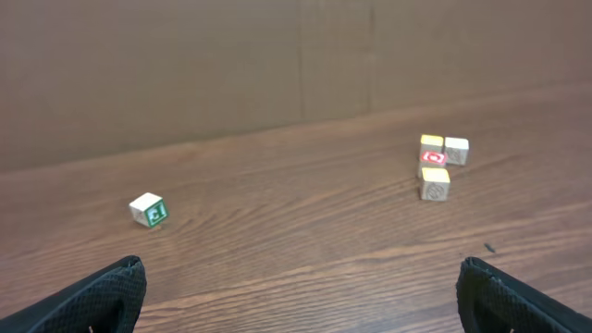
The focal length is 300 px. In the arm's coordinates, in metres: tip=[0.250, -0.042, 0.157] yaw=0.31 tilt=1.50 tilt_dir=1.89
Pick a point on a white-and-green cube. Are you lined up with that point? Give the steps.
White-and-green cube: pixel (149, 209)
Going straight down, the gripper lands: below the picture
Gap right in the picture ≈ -0.190 m
Gap up in the picture ≈ 0.225 m
Picture right, in the arm's axes = (cos(yaw), sin(yaw)) = (cos(0.31), sin(0.31)) = (0.952, 0.305)
Picture up, in the arm's axes = (-sin(yaw), cos(yaw)) = (-0.305, 0.952)
Move = gap right · picture right + gap up · picture up = -0.190 · (0.952, 0.305) + 0.225 · (-0.305, 0.952) = (-0.250, 0.156) m
Target = tip + move = (0.250, -0.042) + (-0.250, 0.156) = (0.000, 0.114) m
Distance to move = √((-0.250)² + 0.156²) = 0.295 m
Lined up (within 0.02 m)? 0.295 ≥ 0.02, so no
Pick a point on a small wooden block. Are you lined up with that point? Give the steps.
Small wooden block: pixel (437, 178)
Going straight down, the gripper lands: below the picture
Gap right in the picture ≈ 0.163 m
Gap up in the picture ≈ 0.248 m
Picture right, in the arm's axes = (cos(yaw), sin(yaw)) = (cos(0.31), sin(0.31)) = (0.952, 0.305)
Picture up, in the arm's axes = (-sin(yaw), cos(yaw)) = (-0.305, 0.952)
Move = gap right · picture right + gap up · picture up = 0.163 · (0.952, 0.305) + 0.248 · (-0.305, 0.952) = (0.080, 0.286) m
Target = tip + move = (0.250, -0.042) + (0.080, 0.286) = (0.330, 0.244) m
Distance to move = √(0.080² + 0.286²) = 0.297 m
Lined up (within 0.02 m)? 0.297 ≥ 0.02, so no
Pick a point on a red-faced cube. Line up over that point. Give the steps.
Red-faced cube: pixel (432, 160)
Going straight down, the gripper lands: below the picture
Gap right in the picture ≈ 0.175 m
Gap up in the picture ≈ 0.293 m
Picture right, in the arm's axes = (cos(yaw), sin(yaw)) = (cos(0.31), sin(0.31)) = (0.952, 0.305)
Picture up, in the arm's axes = (-sin(yaw), cos(yaw)) = (-0.305, 0.952)
Move = gap right · picture right + gap up · picture up = 0.175 · (0.952, 0.305) + 0.293 · (-0.305, 0.952) = (0.077, 0.332) m
Target = tip + move = (0.250, -0.042) + (0.077, 0.332) = (0.327, 0.290) m
Distance to move = √(0.077² + 0.332²) = 0.341 m
Already lined up (within 0.02 m)? 0.341 ≥ 0.02, so no
